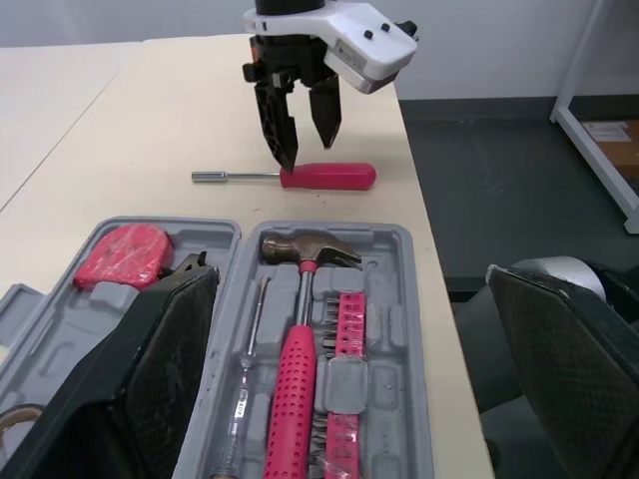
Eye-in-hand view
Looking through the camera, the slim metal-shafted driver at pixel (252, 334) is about 9.6in away.
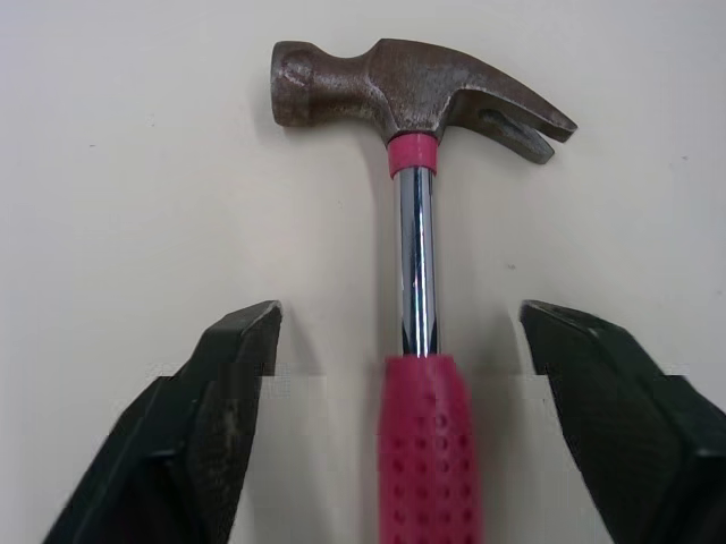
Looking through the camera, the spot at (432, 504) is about 3.4in away.
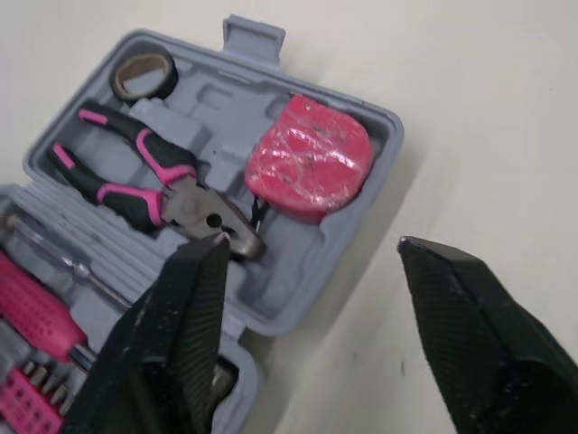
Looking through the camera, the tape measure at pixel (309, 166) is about 6.6in away.
